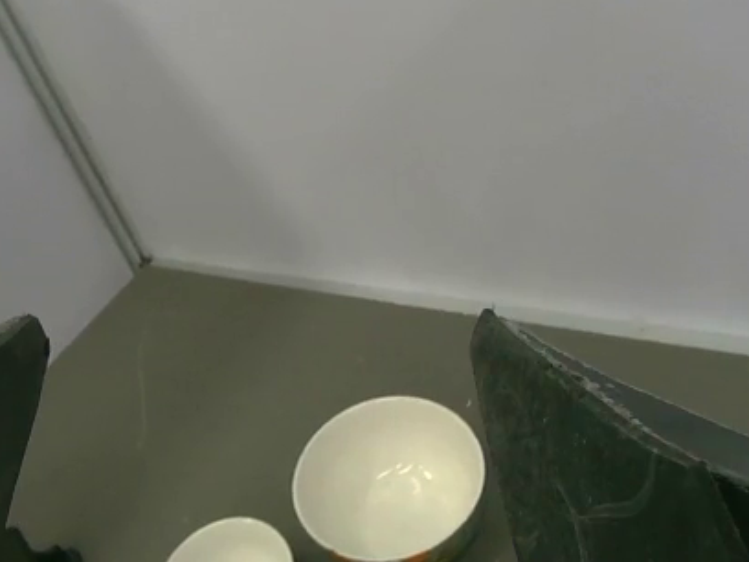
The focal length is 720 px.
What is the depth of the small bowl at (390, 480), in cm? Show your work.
Real size ≈ 15.0 cm
Edges: (329, 551), (460, 419)
Size in the image = √((460 - 329)² + (551 - 419)²) = 186 px
Depth = focal length × real size / size in the image = 720 × 15.0 / 186 = 58.1 cm
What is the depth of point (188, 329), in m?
0.931
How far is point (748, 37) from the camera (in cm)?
51.7
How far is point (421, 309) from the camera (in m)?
0.819
